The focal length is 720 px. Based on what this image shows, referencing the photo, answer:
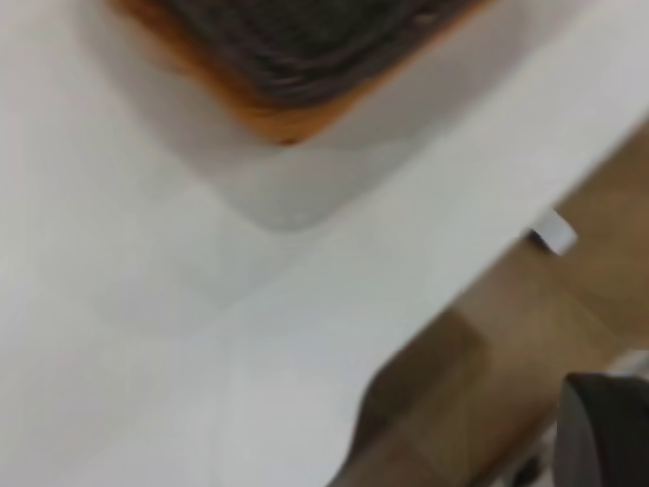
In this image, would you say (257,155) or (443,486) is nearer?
(257,155)

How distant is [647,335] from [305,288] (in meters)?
1.053

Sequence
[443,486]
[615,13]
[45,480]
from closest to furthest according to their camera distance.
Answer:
[45,480] < [615,13] < [443,486]

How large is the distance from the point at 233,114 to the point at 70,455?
0.215 meters

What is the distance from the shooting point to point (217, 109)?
1.470 feet

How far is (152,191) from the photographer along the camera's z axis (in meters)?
0.425

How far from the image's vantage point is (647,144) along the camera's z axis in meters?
1.418

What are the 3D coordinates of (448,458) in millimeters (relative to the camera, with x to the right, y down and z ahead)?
(207, 357, 1191)

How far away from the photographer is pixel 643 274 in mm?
1318

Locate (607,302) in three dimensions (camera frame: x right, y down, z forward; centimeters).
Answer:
(50.8, 10.6, 129.6)

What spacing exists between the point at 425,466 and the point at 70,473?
91.1 centimetres

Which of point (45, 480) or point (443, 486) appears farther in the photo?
point (443, 486)

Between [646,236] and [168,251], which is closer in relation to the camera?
[168,251]

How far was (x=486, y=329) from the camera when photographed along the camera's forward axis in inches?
49.94

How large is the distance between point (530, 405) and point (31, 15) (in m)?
1.026

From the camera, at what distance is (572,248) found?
133.1 centimetres

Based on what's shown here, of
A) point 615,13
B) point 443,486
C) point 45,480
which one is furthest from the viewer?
point 443,486

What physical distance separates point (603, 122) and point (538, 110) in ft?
0.141

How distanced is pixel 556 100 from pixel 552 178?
0.184 ft

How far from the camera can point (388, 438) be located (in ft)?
3.922

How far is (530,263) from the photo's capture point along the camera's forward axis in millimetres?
1315

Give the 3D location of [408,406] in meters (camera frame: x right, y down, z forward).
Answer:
(0.143, 0.276, 1.215)

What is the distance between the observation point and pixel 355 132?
1.482 ft
